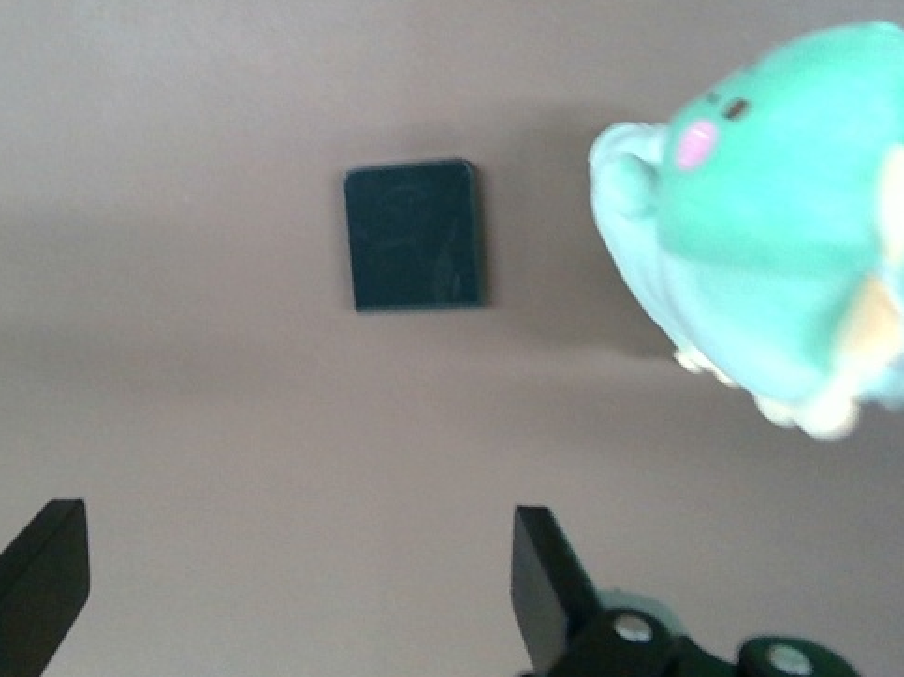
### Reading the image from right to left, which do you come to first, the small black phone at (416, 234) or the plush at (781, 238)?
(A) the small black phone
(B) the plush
(B) the plush

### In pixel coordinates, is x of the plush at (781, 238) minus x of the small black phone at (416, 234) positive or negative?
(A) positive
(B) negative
(A) positive

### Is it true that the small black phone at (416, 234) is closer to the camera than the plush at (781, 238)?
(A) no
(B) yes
(A) no

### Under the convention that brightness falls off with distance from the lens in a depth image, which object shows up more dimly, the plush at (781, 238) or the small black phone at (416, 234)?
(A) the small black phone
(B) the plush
(A) the small black phone

